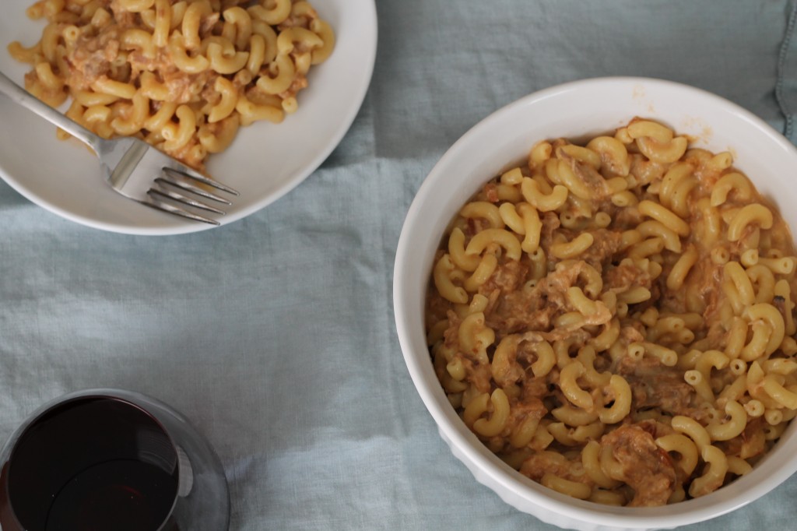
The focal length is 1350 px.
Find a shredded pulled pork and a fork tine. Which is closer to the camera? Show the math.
Shredded pulled pork: pixel (641, 464), depth: about 56.6 cm
Fork tine: pixel (177, 211), depth: about 65.2 cm
Compare the depths: 56.6 < 65.2
Answer: shredded pulled pork
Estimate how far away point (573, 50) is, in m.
0.712
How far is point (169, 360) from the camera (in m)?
0.658
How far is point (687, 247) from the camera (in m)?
0.617
